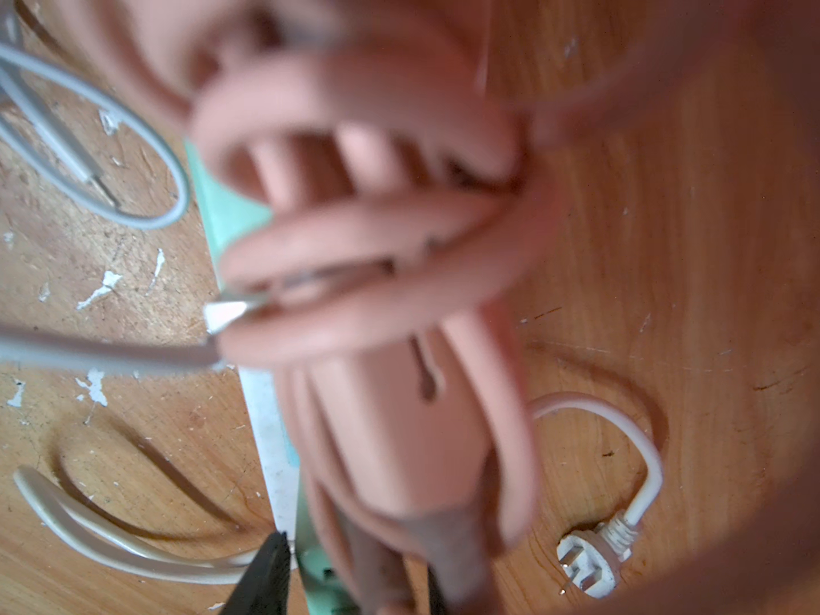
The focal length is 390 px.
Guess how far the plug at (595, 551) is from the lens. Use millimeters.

214 millimeters

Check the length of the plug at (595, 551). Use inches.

1.7 inches

